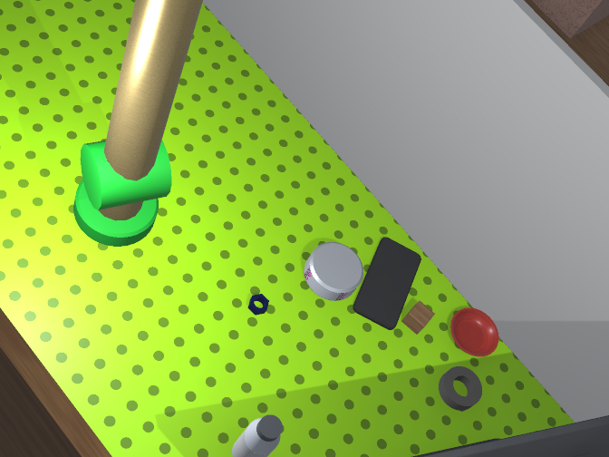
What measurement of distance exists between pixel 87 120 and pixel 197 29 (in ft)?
0.901

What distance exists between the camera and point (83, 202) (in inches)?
50.62

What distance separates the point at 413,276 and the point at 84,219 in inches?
19.90

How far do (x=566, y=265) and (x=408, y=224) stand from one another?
39.6 centimetres

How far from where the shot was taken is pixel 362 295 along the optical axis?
1.383 metres

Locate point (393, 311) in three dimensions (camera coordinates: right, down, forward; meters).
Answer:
(0.135, 0.125, 1.386)

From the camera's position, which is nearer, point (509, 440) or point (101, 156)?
point (509, 440)

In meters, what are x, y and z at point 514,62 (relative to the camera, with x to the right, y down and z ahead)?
(0.361, -0.286, 1.578)

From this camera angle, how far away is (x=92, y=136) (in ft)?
4.545

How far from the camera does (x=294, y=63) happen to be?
6.629ft

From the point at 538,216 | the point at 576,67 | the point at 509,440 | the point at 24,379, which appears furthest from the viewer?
the point at 538,216

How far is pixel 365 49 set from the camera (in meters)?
1.833

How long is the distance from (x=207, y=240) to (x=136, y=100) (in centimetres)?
34.0

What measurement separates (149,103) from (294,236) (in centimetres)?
40.8

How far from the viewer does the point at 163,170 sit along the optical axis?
1.220 metres

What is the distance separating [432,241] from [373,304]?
2.009 ft

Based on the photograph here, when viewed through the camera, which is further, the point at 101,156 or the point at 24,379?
the point at 101,156

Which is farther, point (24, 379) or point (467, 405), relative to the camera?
point (467, 405)

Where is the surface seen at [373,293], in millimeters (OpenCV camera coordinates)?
(105, 98, 1391)

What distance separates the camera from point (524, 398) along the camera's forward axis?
4.562ft

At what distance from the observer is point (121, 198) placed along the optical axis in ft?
3.976

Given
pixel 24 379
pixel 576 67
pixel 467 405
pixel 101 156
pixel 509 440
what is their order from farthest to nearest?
1. pixel 576 67
2. pixel 467 405
3. pixel 101 156
4. pixel 509 440
5. pixel 24 379

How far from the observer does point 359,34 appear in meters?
1.826
